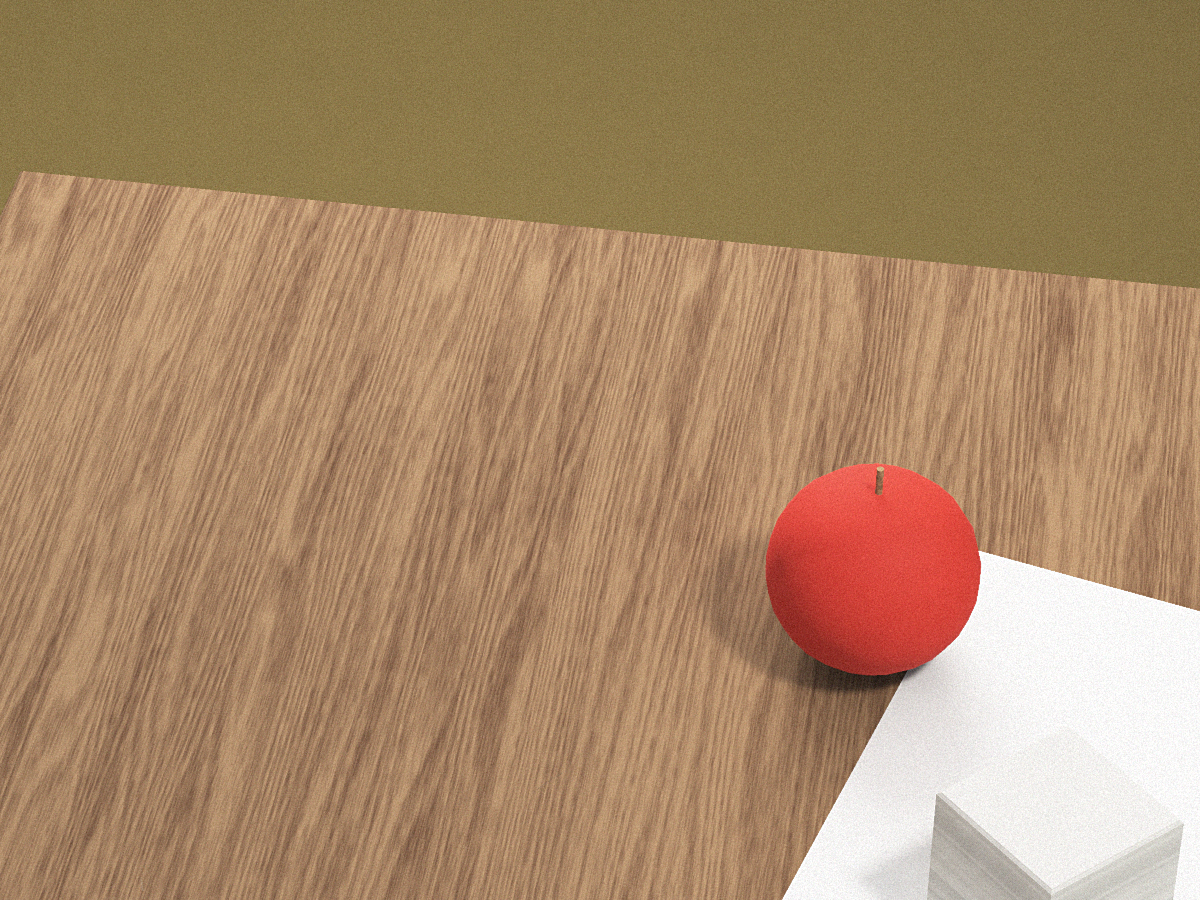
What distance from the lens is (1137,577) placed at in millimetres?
1450

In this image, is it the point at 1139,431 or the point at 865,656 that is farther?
the point at 1139,431

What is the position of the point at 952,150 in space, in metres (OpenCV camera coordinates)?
(0.235, -0.200, 2.786)

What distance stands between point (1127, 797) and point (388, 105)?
5.249 feet

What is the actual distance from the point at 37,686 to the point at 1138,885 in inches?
14.82

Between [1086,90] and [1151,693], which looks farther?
[1086,90]

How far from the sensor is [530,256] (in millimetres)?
1592

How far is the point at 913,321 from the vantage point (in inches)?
61.54

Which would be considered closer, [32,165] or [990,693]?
[990,693]

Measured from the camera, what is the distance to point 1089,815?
1.278 m

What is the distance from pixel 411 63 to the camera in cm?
285.8

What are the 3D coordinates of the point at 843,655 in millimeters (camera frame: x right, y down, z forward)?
(81, 68, 1379)

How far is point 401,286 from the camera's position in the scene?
1.576m

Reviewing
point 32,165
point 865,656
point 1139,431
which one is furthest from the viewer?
point 32,165

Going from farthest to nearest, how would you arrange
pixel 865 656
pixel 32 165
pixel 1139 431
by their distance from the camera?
pixel 32 165 > pixel 1139 431 > pixel 865 656

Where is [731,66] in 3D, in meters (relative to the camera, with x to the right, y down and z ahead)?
(0.090, -0.263, 2.861)

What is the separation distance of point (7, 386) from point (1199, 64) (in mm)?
1507

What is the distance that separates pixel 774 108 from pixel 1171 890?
5.158 feet

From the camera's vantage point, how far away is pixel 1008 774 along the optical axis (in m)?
1.292

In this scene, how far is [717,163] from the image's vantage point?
2770mm

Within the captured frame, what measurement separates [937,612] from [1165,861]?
0.131 meters

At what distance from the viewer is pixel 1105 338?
155.7 cm

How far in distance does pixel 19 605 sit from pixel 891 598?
30.1 centimetres
